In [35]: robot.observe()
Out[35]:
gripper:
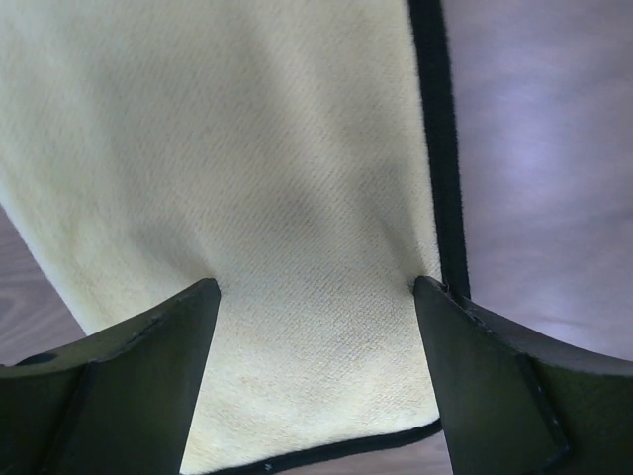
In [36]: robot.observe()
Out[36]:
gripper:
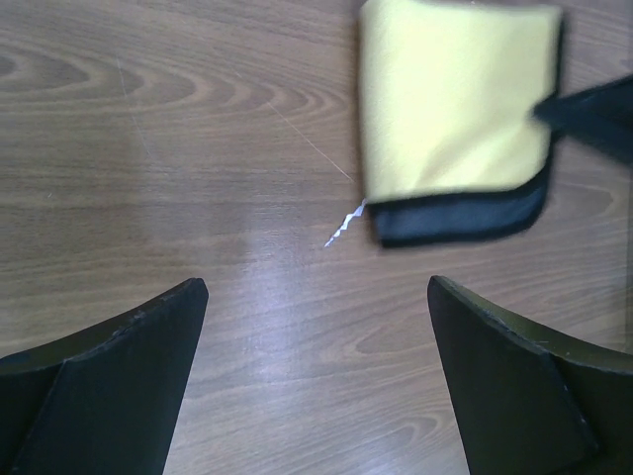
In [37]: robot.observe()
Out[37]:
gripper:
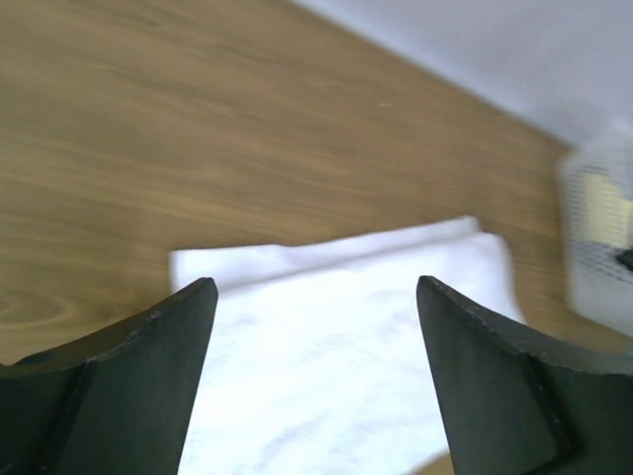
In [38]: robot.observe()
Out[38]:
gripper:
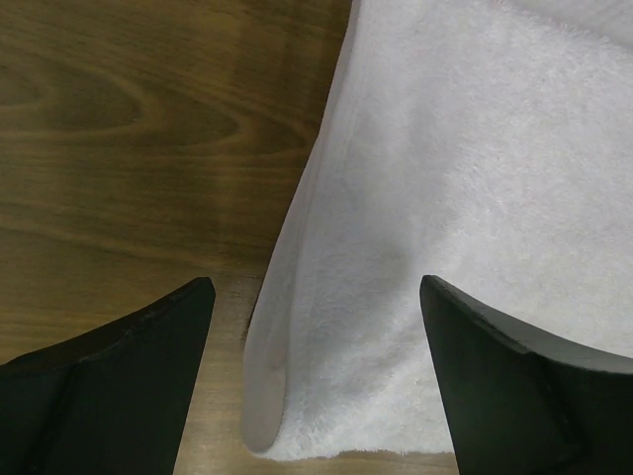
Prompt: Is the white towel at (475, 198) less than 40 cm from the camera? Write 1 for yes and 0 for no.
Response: 1

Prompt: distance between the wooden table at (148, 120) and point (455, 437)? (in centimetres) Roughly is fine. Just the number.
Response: 15

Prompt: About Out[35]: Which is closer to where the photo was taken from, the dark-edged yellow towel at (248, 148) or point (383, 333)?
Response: dark-edged yellow towel at (248, 148)

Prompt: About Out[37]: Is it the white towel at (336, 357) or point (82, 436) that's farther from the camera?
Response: white towel at (336, 357)

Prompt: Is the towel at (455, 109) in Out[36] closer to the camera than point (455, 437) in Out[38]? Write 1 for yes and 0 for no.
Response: 0

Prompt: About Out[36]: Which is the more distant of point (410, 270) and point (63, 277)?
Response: point (410, 270)

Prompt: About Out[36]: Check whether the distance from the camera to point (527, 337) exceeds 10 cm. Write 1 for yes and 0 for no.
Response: 0

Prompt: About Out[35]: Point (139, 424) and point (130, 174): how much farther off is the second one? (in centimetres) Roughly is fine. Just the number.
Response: 5

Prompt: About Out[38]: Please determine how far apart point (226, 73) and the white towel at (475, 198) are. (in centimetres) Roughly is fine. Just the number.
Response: 11

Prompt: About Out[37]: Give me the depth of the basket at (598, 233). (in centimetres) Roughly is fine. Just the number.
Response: 56

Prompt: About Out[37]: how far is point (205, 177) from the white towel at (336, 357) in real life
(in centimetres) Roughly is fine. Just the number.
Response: 21

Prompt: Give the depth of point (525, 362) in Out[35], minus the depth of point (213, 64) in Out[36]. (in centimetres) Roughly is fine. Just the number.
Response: -14

